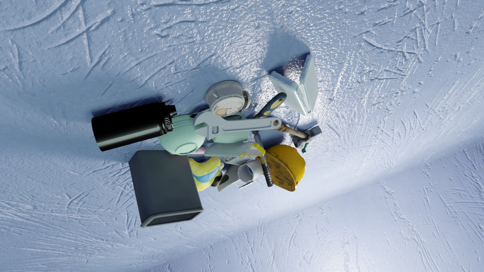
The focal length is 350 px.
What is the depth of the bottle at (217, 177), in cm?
142.5
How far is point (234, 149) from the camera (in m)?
1.105
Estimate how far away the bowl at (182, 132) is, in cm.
102.4
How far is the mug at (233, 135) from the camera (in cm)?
105.4
